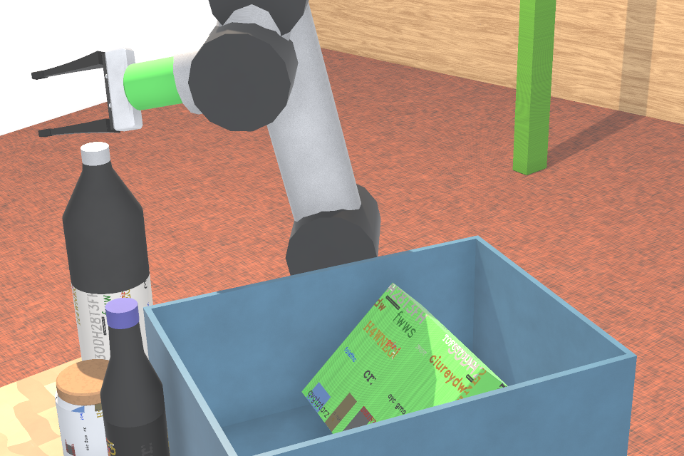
Along the camera's viewing axis, the spot at pixel (463, 229) is 328 centimetres out.
Along the camera's viewing axis, the spot at pixel (521, 187) is 357 centimetres out.
Along the camera's viewing axis, the box seen at (395, 367) is 116 centimetres out.
Along the camera's viewing axis, the bottle seen at (131, 389) is 106 centimetres out.
Along the camera's viewing axis, the spot at pixel (485, 418) is 101 centimetres out.
